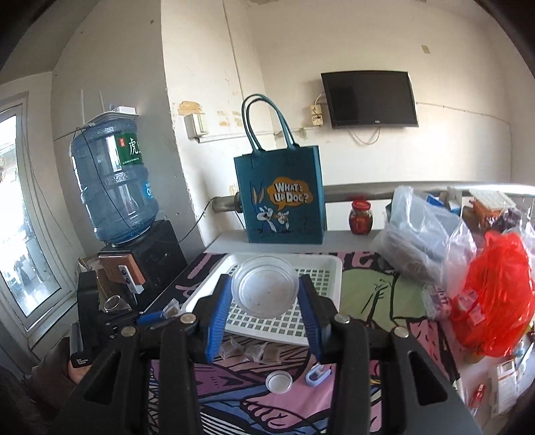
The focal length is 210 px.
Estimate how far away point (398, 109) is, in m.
1.142
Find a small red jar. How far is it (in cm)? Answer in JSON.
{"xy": [361, 219], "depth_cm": 59.0}
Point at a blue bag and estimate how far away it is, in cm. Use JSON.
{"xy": [281, 186], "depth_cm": 61.3}
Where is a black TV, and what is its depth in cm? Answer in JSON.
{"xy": [378, 98], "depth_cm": 116.3}
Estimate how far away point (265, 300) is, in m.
0.116
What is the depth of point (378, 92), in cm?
113.8
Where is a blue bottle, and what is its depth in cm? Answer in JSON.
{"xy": [112, 175], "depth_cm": 45.0}
